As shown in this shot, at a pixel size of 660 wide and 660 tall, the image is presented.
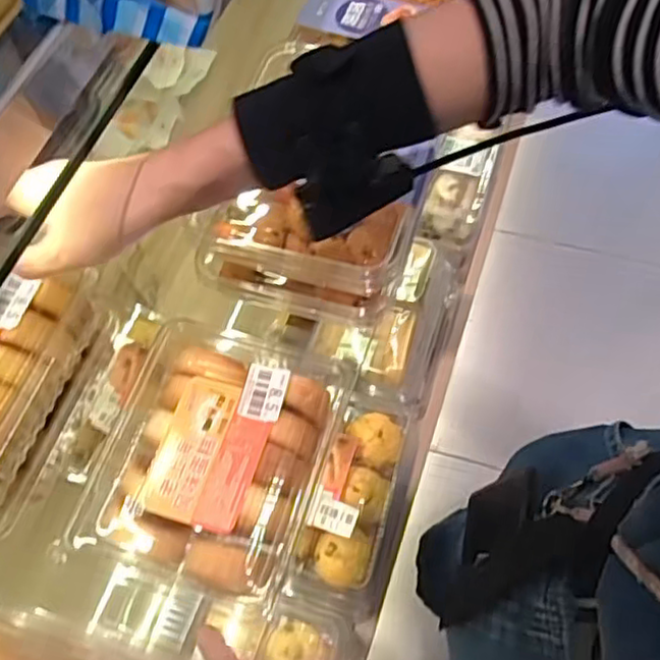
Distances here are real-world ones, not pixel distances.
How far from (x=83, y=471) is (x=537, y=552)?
1.696 feet

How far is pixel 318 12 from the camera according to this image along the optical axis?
69.1 cm

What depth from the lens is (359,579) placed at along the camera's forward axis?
678 mm

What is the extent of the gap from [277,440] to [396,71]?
10.19 inches

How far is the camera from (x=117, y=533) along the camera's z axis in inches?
17.43

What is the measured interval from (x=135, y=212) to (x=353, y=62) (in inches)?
5.22

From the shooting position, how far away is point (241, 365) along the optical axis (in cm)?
51.3

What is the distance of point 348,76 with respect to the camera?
12.94 inches

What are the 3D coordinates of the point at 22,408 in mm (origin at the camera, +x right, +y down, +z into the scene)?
(-202, 52, 448)

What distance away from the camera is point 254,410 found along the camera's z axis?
48.3 cm

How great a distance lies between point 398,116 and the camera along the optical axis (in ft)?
1.139

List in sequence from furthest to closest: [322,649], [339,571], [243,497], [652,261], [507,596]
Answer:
[652,261] > [339,571] > [322,649] > [507,596] > [243,497]

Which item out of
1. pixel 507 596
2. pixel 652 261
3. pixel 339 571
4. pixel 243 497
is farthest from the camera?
pixel 652 261

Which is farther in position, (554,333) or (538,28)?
(554,333)

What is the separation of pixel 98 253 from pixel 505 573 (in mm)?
370

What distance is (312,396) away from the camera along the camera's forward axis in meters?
0.494

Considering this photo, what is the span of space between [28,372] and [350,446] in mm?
369

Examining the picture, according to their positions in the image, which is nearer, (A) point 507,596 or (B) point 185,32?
(B) point 185,32

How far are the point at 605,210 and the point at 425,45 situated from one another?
141.9 cm

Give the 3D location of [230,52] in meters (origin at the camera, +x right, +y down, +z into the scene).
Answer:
(-0.185, -0.517, 1.265)

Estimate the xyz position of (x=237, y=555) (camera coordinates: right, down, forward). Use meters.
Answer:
(-0.060, 0.147, 0.443)

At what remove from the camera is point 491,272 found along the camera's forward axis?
171.9cm

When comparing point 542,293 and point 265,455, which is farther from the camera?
point 542,293
